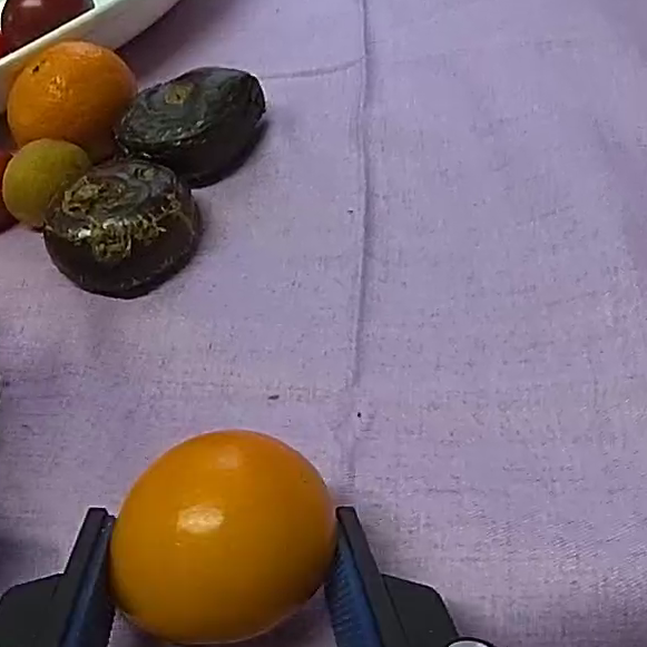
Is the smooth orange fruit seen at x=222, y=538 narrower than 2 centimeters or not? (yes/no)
no
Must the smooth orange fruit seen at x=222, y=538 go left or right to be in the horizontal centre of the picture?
right
